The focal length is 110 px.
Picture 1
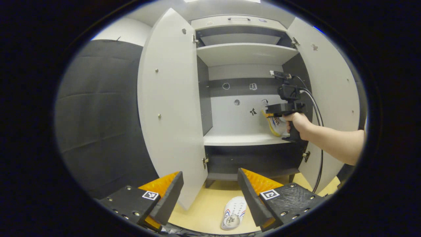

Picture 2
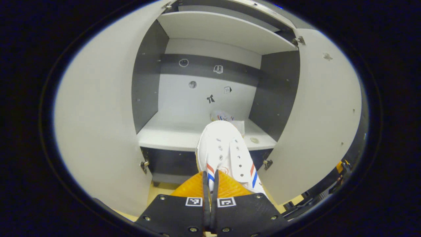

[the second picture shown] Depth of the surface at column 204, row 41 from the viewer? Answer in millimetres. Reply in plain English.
It's 231 millimeters away.
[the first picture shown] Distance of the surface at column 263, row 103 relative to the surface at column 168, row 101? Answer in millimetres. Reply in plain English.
The distance is about 553 millimeters.
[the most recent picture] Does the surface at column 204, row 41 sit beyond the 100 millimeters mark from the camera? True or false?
true
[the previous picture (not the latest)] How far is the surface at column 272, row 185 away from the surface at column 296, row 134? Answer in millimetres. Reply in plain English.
I'd say 249 millimeters.
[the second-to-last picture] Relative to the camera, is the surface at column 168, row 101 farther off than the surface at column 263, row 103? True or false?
false
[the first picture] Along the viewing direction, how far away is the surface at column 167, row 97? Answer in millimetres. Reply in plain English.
205 millimeters or so.
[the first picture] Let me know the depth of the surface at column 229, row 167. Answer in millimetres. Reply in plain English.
492 millimeters, roughly.
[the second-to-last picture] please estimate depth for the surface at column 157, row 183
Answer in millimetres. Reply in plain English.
About 92 millimeters from the camera.
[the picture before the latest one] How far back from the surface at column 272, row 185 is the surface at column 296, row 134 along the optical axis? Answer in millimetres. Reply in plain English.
Roughly 156 millimeters.
